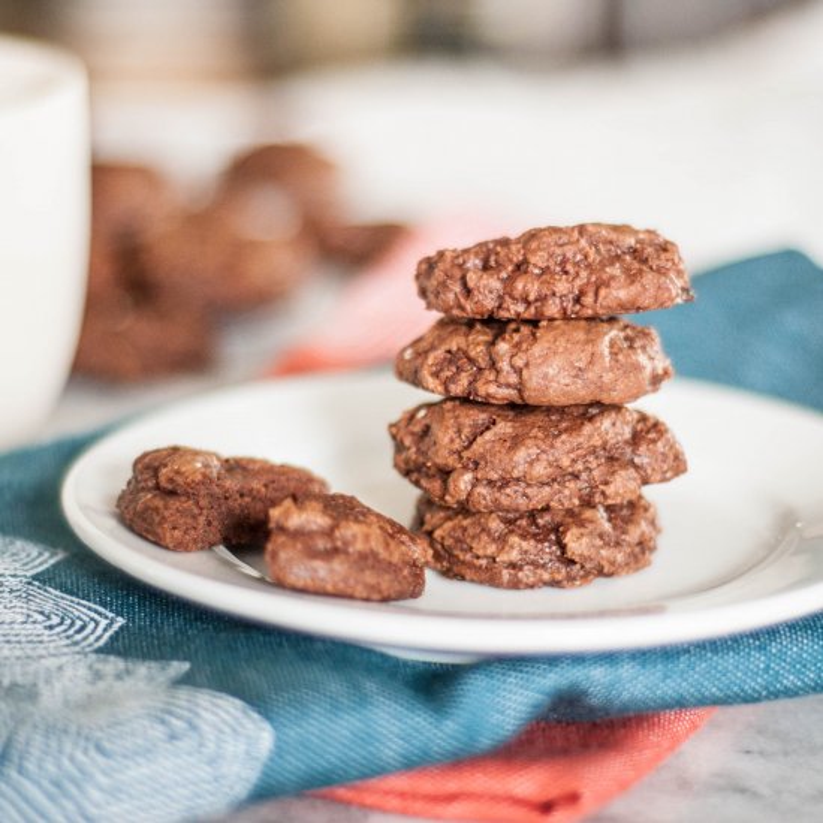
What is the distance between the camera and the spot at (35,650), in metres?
0.414 metres
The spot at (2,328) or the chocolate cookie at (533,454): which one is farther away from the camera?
the spot at (2,328)
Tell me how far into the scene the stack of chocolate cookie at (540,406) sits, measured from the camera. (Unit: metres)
0.445 metres
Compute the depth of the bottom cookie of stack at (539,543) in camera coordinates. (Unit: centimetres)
44.1 centimetres
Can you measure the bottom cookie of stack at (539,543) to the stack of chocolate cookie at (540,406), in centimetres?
3.0 centimetres
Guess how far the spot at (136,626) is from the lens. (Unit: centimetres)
42.4 centimetres
